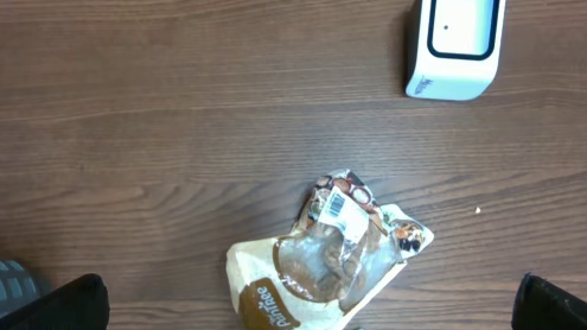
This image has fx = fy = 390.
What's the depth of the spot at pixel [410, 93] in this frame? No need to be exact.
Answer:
45 centimeters
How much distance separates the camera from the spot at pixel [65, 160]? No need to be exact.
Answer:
44 centimeters
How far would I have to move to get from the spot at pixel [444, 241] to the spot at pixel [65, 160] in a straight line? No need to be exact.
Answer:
44 centimeters
